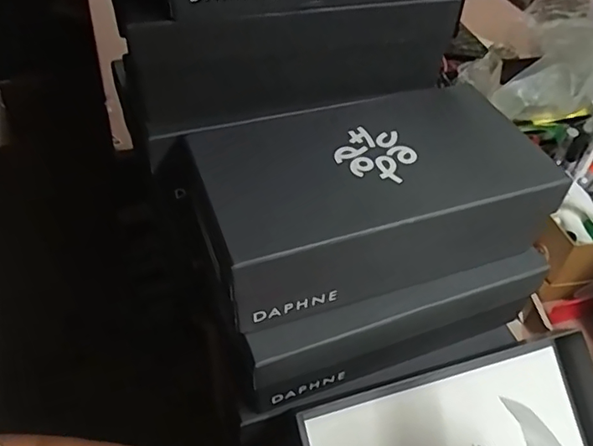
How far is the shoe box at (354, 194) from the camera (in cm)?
49.0
